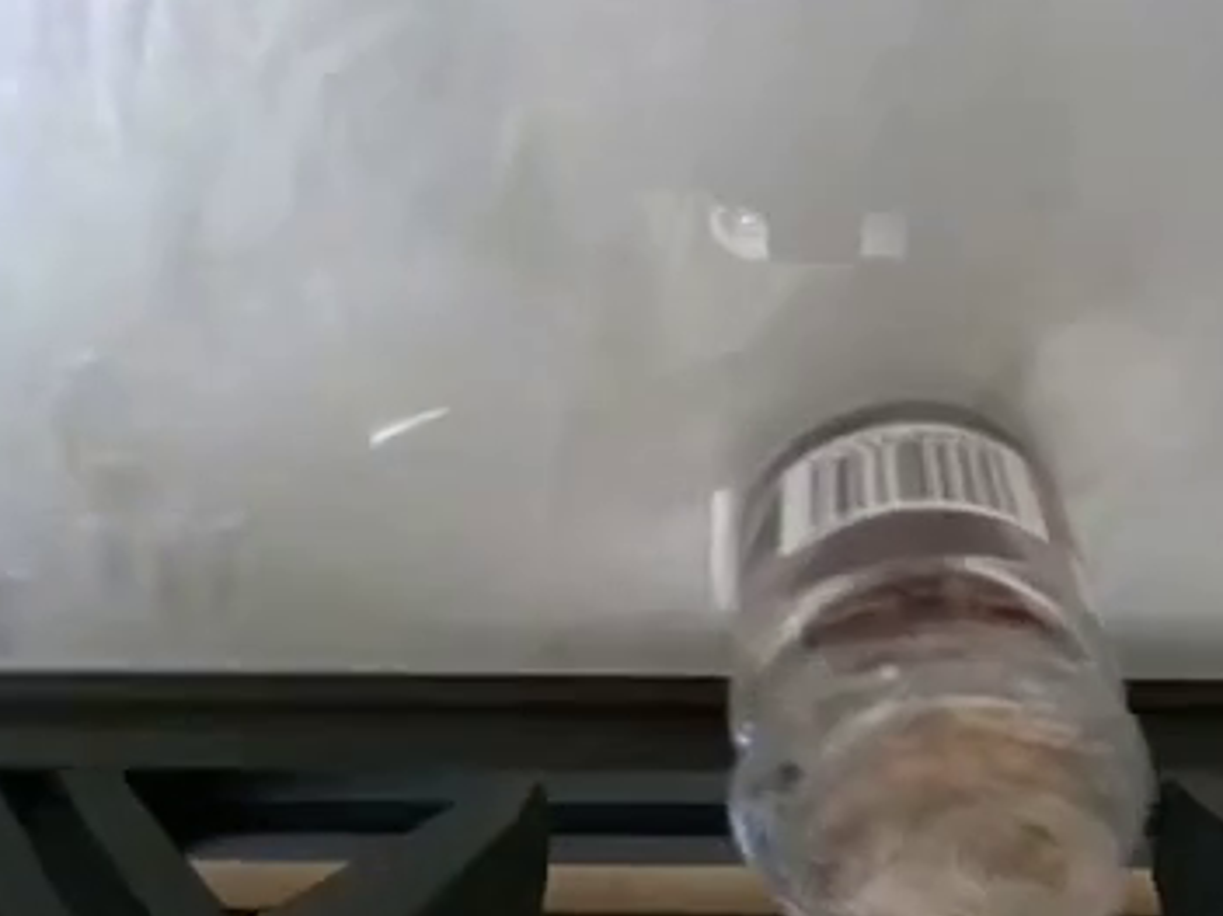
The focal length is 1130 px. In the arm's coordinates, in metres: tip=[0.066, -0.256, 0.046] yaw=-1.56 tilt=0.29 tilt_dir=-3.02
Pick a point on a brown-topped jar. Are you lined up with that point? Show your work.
Brown-topped jar: at (939, 802)
Spot straight below the gripper: (856, 825)
Error right in the image ≈ 0.006 m
Error up in the image ≈ 0.009 m
Image right, in the arm's axes = (cos(yaw), sin(yaw)) = (cos(-1.56), sin(-1.56)) = (0.011, -1.000)
Image up, in the arm's axes = (-sin(yaw), cos(yaw)) = (1.000, 0.011)
Move = error right * image right + error up * image up = 0.006 * (0.011, -1.000) + 0.009 * (1.000, 0.011) = (0.009, -0.006) m
Goal = tip + move = (0.066, -0.256) + (0.009, -0.006) = (0.075, -0.262) m
Distance to move = sqrt(0.009^2 + (-0.006)^2) = 0.011 m
Lined up (within 0.02 m)? 0.011 < 0.02, so yes
